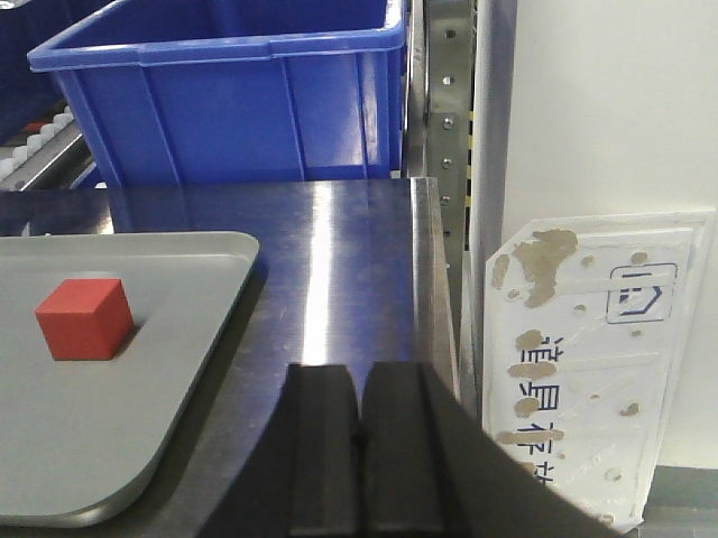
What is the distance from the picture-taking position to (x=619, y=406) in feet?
3.040

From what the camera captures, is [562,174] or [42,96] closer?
[562,174]

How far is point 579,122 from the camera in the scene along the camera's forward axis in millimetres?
735

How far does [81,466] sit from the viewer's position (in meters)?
0.258

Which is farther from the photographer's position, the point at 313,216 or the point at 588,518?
the point at 313,216

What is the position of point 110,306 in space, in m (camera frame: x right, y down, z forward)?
(-0.144, 0.033, 0.325)

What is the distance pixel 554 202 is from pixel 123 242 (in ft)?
1.912

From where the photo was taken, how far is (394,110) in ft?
1.833

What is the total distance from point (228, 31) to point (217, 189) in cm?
48.3

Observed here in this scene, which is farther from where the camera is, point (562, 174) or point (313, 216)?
point (562, 174)

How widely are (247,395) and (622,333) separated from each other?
73.2 centimetres

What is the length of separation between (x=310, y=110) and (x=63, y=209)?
10.40 inches

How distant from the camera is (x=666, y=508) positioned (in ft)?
3.567

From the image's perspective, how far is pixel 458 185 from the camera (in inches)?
27.12

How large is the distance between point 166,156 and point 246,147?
0.087 meters

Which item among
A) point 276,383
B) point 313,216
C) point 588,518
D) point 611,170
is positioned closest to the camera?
point 588,518

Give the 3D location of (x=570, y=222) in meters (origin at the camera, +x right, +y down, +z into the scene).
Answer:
(0.299, -0.040, 0.789)

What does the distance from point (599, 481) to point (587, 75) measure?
71.1 centimetres

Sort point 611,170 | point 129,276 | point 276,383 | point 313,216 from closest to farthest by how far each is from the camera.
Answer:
1. point 276,383
2. point 129,276
3. point 313,216
4. point 611,170

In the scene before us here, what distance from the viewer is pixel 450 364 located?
304 millimetres

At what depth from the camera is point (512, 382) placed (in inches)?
35.48

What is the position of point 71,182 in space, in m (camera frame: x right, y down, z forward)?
(-0.357, -0.085, 0.696)

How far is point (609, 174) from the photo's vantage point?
764 millimetres
